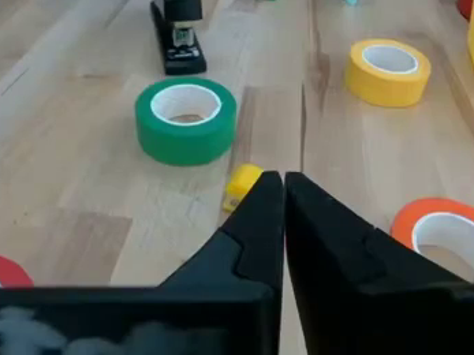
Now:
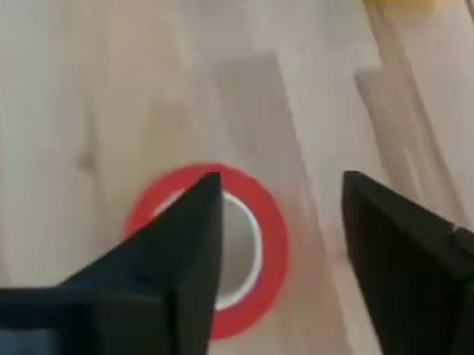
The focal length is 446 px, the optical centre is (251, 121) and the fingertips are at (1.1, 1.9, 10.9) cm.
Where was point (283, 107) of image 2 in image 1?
[112, 257]
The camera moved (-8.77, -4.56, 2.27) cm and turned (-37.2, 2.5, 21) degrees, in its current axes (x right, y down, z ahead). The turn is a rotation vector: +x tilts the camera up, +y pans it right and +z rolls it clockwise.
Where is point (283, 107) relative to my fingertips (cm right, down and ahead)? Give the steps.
Match in image 1: (112, 257)
Lens distortion: small
With the camera's turn undone = (112, 257) rotated by (37.2, -2.5, -21) degrees = (97, 10)
Shift in x = 97 - 283 = -186 px
Pixels from centre = 97 - 251 = -154 px
Depth = (focal length * move right - pixels from centre * move ahead) / shift = (446 * (-8.77) - (-154) * 2.27) / (-186) = (-3911.42 - (-349.58)) / (-186) = -3561.84 / (-186) = 19.1 cm
Right of the camera = (x - centre x) * depth / focal length = (283 - 251) * 19.1 / 446 = 1.4 cm
Down from the camera = (y - centre y) * depth / focal length = (107 - 121) * 19.1 / 446 = -0.6 cm
From the fingertips = (right, down, depth) - fingertips = (1.4, -0.6, 19.1) - (1.1, 1.9, 10.9) = (0.3, -2.5, 8.2) cm
Between the fingers? no
